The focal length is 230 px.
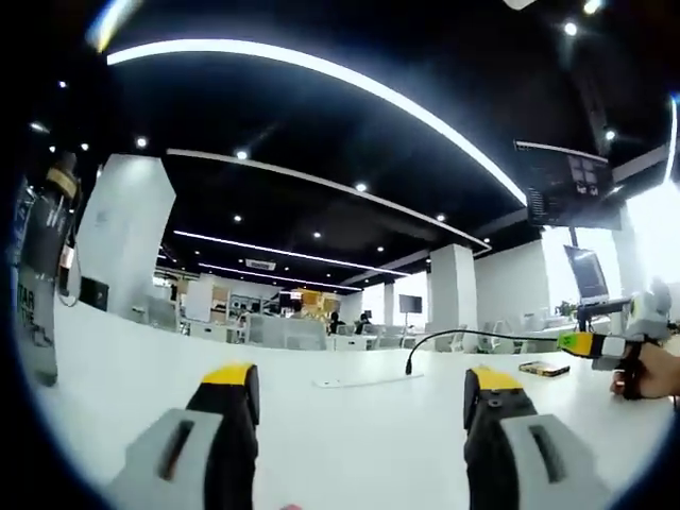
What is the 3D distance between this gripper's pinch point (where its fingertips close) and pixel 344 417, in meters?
0.22

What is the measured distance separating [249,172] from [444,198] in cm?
305.8

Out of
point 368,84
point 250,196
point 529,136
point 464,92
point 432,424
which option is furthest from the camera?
point 250,196

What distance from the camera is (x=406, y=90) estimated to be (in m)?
1.70

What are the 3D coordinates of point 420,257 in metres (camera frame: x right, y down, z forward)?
(1.571, -0.096, 5.446)

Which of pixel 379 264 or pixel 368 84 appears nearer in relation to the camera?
pixel 368 84

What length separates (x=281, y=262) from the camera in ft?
18.28

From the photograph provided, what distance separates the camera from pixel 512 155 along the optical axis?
2.18 m

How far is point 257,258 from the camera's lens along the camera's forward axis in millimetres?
5445

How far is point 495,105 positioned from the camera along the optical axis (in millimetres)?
1595

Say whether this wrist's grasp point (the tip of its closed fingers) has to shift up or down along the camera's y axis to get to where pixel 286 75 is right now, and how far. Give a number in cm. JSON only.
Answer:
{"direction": "up", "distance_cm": 181.9}

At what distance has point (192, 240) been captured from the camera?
4615 mm

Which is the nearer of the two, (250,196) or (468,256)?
(250,196)

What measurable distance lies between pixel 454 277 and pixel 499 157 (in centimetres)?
252.5

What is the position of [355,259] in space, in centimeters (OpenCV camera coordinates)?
(-4.9, -4.5, 591.5)

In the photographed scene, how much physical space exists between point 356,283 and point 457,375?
5.57 m

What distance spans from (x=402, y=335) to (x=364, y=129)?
2.58 metres

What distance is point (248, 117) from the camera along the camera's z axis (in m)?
1.93

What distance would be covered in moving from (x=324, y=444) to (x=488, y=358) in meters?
0.75

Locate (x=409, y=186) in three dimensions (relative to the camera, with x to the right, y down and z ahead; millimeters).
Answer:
(780, -1118, 3148)

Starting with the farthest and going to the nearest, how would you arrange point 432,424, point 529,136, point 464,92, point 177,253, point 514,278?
1. point 177,253
2. point 514,278
3. point 529,136
4. point 464,92
5. point 432,424

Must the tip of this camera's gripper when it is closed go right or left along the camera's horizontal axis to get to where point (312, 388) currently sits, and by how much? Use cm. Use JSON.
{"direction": "left", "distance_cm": 8.7}

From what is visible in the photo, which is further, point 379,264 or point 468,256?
point 379,264

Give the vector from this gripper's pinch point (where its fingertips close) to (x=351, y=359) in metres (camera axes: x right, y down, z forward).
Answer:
(-0.021, 0.320, 0.665)

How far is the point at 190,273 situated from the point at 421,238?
6.20 m

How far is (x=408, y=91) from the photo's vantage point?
66.95 inches

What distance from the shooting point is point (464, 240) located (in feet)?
14.91
